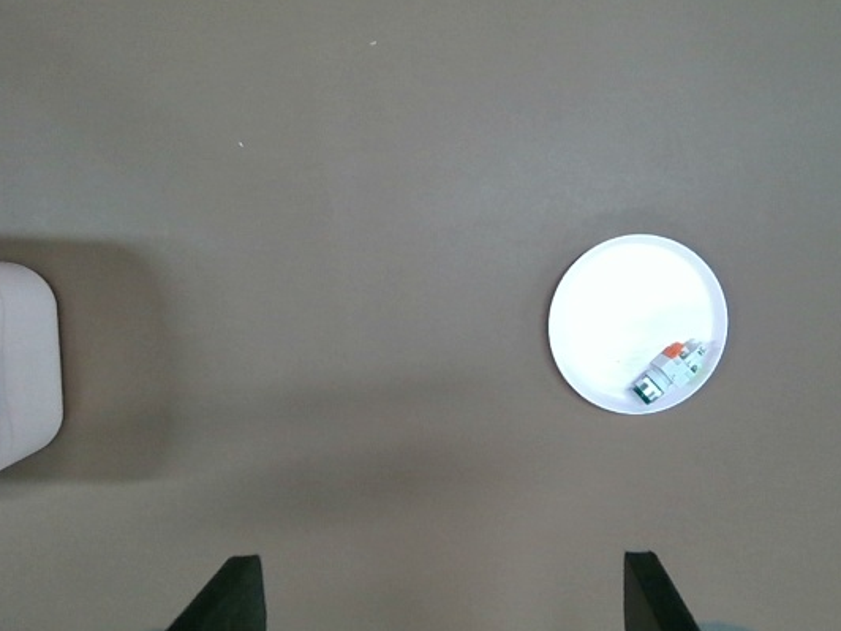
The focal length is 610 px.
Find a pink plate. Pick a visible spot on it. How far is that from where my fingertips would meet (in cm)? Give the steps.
Where the fingertips would meet: pixel (443, 565), depth ≈ 16.4 cm
Pink plate: pixel (636, 326), depth ≈ 63.6 cm
Forward = object depth − fingertip depth = 63.6 − 16.4 = 47.2 cm
Right of the fingertips ≈ 16.9 cm
Down from the fingertips ≈ -7.6 cm
Distance = √(forward² + right² + down²) = √(47.2² + 16.9² + (-7.6)²) = 50.7 cm
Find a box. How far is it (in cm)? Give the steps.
Location: (11, 377)
Edges: (18, 264), (18, 460)
Size in pixels = 460 − 264 = 196 px
True size ≈ 18.7 cm
Depth = focal length × true size / size in pixels = 610 × 18.7 / 196 = 58.2 cm
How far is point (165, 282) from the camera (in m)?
0.624
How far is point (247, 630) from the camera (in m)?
0.140
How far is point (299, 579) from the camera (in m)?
0.662
